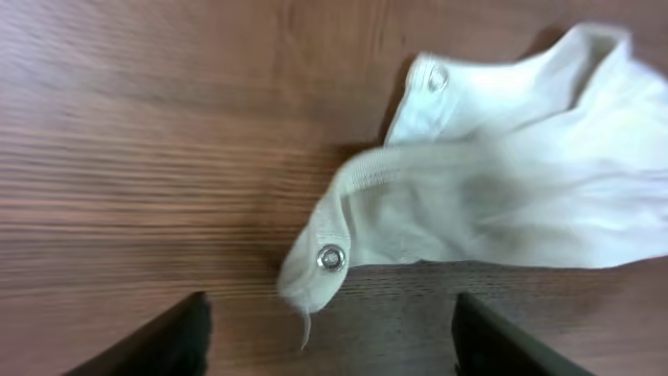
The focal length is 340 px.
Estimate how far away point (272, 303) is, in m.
0.150
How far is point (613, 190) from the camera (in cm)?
18.1
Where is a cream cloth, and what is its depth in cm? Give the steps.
Location: (514, 178)
Edges: (453, 59), (483, 261)
Size in pixels = √((483 - 453)² + (261 - 59)²) = 204 px
Actual size ≈ 10.3 cm
Distance = focal length · actual size / size in pixels = 340 · 10.3 / 204 = 17.2 cm
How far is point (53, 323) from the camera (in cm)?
12.6
